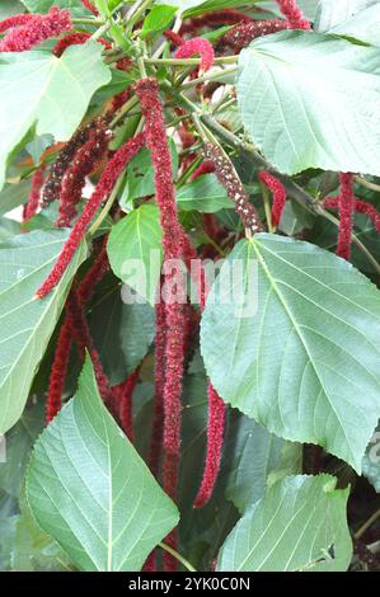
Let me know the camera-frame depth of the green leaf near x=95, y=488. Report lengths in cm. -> 99.6 centimeters
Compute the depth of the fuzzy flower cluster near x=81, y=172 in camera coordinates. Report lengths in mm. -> 1055 millimeters
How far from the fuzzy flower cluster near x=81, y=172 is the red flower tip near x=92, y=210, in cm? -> 4.9 centimeters
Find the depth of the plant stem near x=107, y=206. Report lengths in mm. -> 1087 millimeters
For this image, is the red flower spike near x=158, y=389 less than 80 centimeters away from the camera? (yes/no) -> no
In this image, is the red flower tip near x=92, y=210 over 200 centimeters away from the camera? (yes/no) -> no
